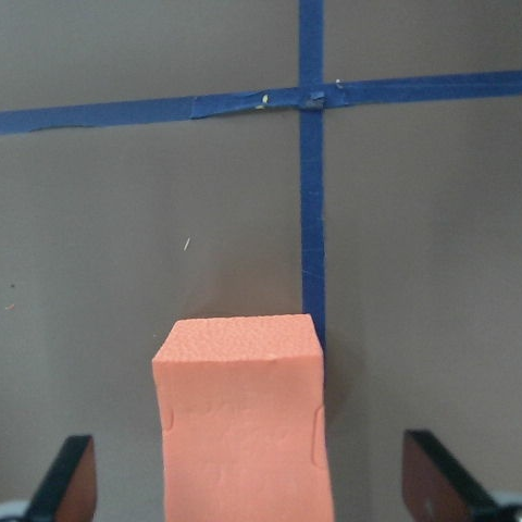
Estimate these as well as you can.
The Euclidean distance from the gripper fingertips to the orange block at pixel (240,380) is 2 centimeters.
